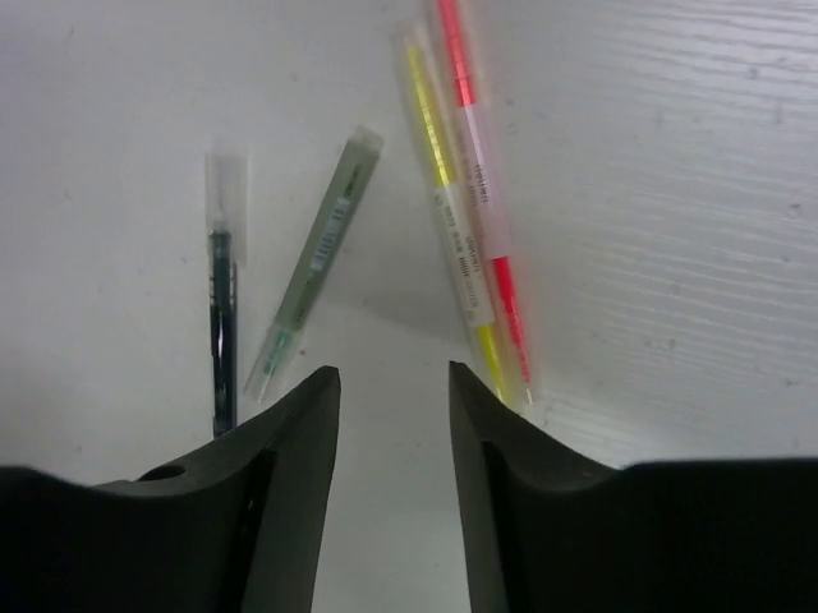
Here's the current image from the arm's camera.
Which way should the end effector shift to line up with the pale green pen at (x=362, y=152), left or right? left
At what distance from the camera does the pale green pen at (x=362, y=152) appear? 6.9 inches
